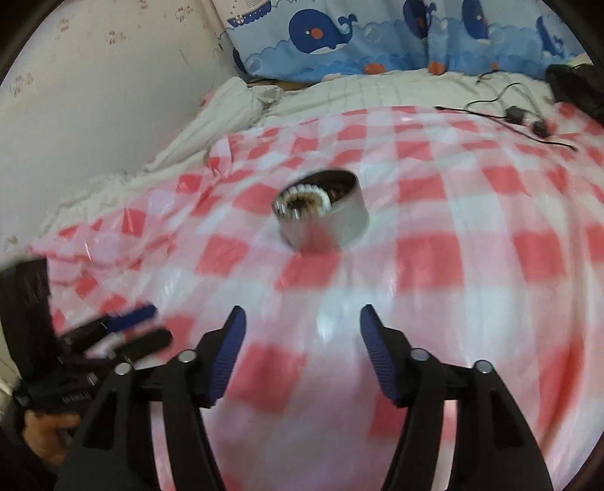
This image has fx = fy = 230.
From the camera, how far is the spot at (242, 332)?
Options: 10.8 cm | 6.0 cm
10.8 cm
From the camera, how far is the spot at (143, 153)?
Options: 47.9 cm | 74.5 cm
74.5 cm
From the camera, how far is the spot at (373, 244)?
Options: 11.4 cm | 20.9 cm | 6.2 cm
20.9 cm
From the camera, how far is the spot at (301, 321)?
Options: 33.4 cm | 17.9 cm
17.9 cm
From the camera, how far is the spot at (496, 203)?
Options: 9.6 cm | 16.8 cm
16.8 cm
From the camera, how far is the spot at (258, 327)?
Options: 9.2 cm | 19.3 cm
19.3 cm
